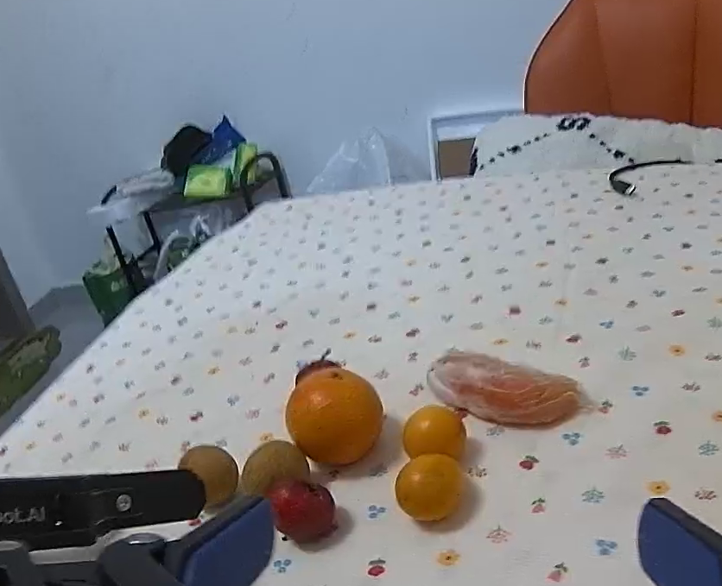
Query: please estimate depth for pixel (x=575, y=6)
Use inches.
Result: 34.8 inches
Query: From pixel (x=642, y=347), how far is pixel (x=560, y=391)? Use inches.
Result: 2.3 inches
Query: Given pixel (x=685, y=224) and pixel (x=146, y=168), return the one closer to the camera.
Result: pixel (x=685, y=224)
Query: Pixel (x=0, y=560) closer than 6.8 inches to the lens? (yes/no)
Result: yes
